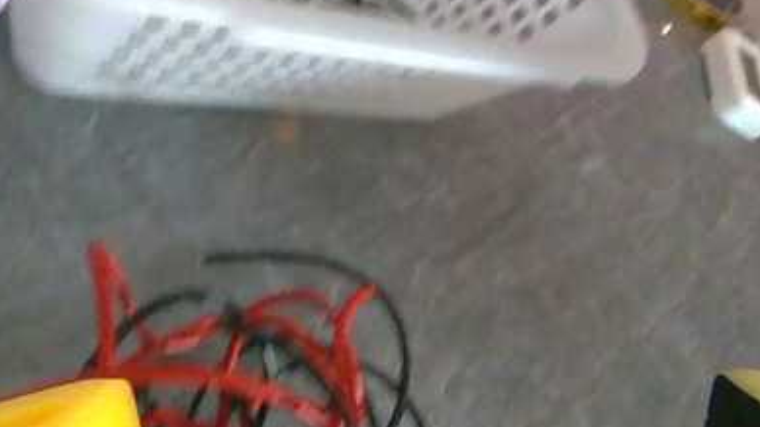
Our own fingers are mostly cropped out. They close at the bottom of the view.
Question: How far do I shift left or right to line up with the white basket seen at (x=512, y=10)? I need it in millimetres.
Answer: 43 mm right

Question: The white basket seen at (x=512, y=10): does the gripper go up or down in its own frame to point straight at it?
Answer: down

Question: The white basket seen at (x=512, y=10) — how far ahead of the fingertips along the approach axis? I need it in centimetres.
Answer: 28.8 cm

